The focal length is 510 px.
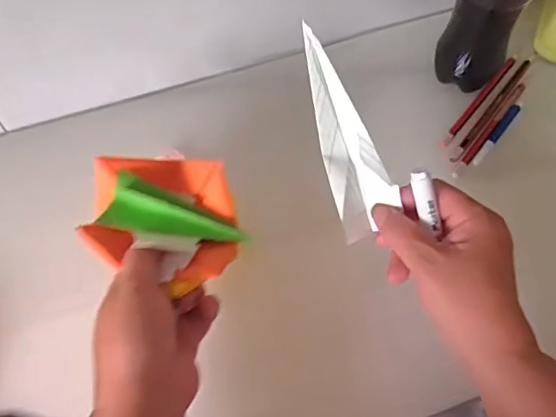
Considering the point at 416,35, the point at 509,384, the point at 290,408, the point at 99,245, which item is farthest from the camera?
the point at 416,35

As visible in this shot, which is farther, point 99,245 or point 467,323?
point 99,245

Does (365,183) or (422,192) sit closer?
(422,192)

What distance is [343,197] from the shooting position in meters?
0.326

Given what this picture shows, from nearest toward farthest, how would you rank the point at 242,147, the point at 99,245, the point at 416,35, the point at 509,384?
the point at 509,384 < the point at 99,245 < the point at 242,147 < the point at 416,35

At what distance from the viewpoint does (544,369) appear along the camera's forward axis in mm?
272

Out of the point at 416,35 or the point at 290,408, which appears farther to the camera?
the point at 416,35

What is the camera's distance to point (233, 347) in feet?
1.347

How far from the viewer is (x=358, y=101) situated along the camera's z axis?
525 millimetres

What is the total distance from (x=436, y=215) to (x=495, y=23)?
19.3 centimetres

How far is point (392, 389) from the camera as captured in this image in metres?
0.403

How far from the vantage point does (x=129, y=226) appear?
328 mm

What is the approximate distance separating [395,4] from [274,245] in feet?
0.871

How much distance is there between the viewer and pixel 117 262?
1.057 feet

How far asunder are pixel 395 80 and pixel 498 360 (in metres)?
0.322

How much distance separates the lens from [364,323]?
1.374 ft

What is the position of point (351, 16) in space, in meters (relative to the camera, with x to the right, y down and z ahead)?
(0.072, -0.188, 0.500)

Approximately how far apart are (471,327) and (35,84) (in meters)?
0.388

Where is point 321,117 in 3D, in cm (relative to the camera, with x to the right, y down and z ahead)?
(2.8, -6.0, 33.2)

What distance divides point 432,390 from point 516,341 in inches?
5.31

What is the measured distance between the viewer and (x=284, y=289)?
1.407 feet

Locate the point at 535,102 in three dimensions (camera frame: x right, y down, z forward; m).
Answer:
(0.260, -0.107, 0.513)

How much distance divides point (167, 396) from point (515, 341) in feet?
0.632
